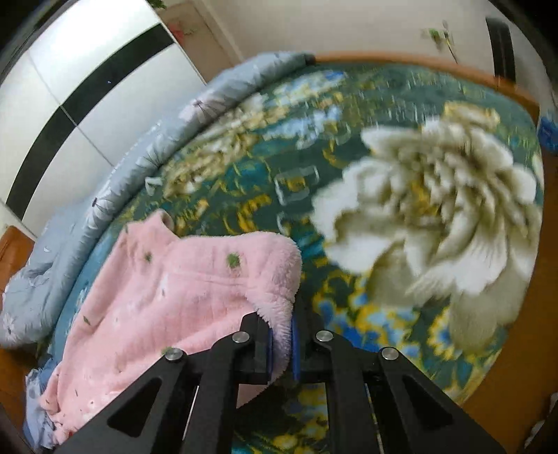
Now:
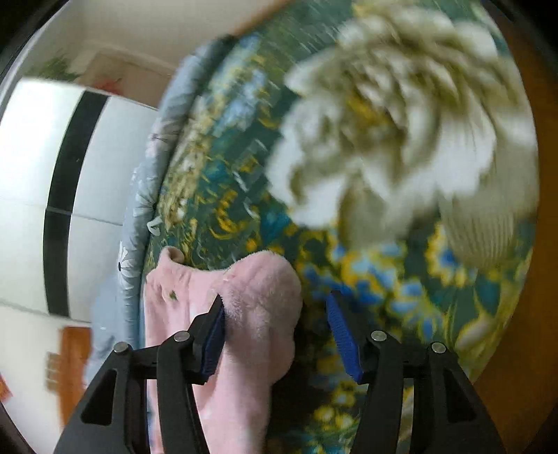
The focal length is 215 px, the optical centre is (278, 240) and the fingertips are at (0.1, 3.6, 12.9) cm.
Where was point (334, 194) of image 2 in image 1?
[375, 251]
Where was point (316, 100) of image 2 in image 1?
[385, 165]
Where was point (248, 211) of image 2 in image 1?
[278, 224]
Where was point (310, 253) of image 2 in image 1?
[334, 291]
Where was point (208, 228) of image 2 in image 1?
[221, 218]
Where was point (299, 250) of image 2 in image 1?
[323, 283]
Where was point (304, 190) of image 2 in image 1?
[348, 234]
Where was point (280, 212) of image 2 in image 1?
[316, 242]
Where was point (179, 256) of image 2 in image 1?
[170, 224]
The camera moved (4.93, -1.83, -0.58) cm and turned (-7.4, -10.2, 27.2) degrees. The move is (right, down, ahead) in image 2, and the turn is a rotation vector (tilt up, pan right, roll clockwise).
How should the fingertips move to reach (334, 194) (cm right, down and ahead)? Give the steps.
Match in image 1: (375, 251)
Lens distortion: small
With the camera's turn undone = (375, 251) rotated by (7.4, 10.2, -27.2) degrees = (413, 163)
Disparity in x = 413 - 334 = 79 px
Pixels from centre = 413 - 278 = 135 px
Depth = (focal length * move right - pixels from centre * move ahead) / disparity = (215 * 4.93 - 135 * (-0.58)) / 79 = (1059.95 - (-78.3)) / 79 = 1138.25 / 79 = 14.4 cm
Right of the camera ~ 4.0 cm
Down from the camera ~ -3.3 cm
From the fingertips = (right, down, depth) - fingertips = (4.0, -3.3, 14.4) - (0.1, 3.6, 12.9) = (3.9, -6.9, 1.5) cm
Between the fingers? no
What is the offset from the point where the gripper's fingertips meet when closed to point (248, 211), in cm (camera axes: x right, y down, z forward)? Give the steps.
Match in image 1: (278, 224)
Lens distortion: small
With the camera's turn undone = (278, 224) rotated by (7.4, 10.2, -27.2) degrees = (301, 189)
Disparity in x = 301 - 248 = 53 px
Pixels from centre = 301 - 278 = 23 px
Depth = (focal length * move right - pixels from centre * move ahead) / disparity = (215 * 4.93 - 23 * (-0.58)) / 53 = (1059.95 - (-13.34)) / 53 = 1073.29 / 53 = 20.3 cm
Right of the camera = (x - centre x) * depth / focal length = (248 - 278) * 20.3 / 215 = -2.8 cm
Down from the camera = (y - centre y) * depth / focal length = (211 - 240) * 20.3 / 215 = -2.7 cm
From the fingertips = (right, down, depth) - fingertips = (-2.8, -2.7, 20.3) - (0.1, 3.6, 12.9) = (-2.9, -6.3, 7.4) cm
Between the fingers? no
